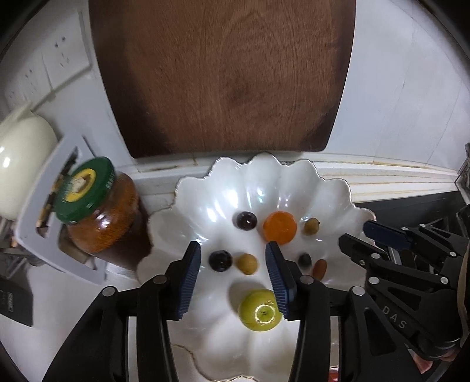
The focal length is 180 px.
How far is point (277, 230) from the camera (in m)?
0.216
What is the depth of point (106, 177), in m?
0.134
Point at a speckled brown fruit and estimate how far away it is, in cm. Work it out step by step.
Pixel: (247, 263)
Edge pixels: (239, 255), (255, 271)
Apparent size = √((255 - 239)² + (271 - 255)²) = 23 px
Physical size ≈ 2.6 cm
Depth = focal length × physical size / apparent size = 180 × 2.6 / 23 = 20.3 cm
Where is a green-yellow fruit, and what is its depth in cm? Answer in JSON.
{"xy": [258, 312], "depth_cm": 14.6}
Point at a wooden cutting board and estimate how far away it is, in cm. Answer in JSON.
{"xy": [196, 76], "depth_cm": 14.2}
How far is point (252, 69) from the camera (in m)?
0.139
